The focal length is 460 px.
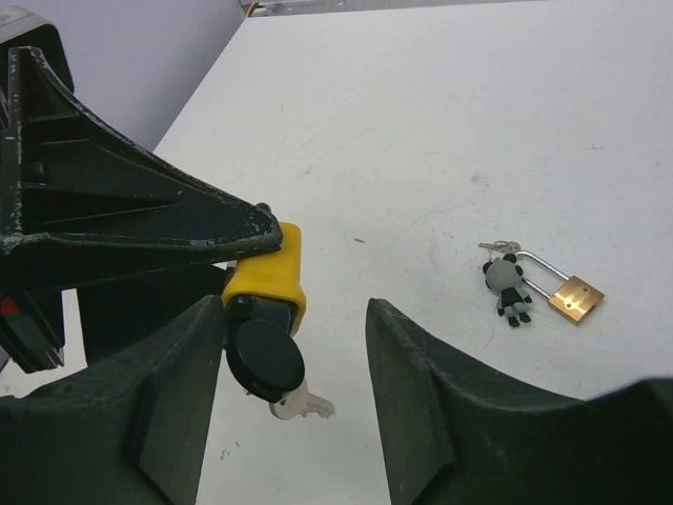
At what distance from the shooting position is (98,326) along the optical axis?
17.2cm

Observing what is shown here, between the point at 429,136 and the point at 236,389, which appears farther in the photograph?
the point at 429,136

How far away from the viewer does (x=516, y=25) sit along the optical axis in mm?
537

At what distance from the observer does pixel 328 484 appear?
0.362 metres

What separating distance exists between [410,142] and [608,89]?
190 millimetres

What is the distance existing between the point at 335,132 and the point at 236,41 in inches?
12.89

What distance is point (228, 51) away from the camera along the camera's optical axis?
0.739m

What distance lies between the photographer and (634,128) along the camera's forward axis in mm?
423

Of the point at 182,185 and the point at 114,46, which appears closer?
the point at 182,185

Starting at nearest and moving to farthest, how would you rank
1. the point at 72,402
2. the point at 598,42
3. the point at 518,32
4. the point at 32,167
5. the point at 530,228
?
the point at 72,402, the point at 32,167, the point at 530,228, the point at 598,42, the point at 518,32

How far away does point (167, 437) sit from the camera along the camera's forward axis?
8.8cm

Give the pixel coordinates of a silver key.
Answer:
(306, 404)

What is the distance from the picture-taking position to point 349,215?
48.5 cm

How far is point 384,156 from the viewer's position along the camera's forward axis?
50.8cm

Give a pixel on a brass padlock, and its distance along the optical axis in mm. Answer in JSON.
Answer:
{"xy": [575, 297], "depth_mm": 358}

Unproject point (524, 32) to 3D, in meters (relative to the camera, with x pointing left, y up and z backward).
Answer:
(-0.211, 0.249, -0.528)

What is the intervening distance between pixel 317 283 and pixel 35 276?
344 millimetres

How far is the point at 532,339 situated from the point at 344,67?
423mm

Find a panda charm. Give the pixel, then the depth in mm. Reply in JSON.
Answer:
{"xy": [505, 282], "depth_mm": 375}

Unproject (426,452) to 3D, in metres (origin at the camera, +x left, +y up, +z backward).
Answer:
(-0.016, -0.037, -0.085)
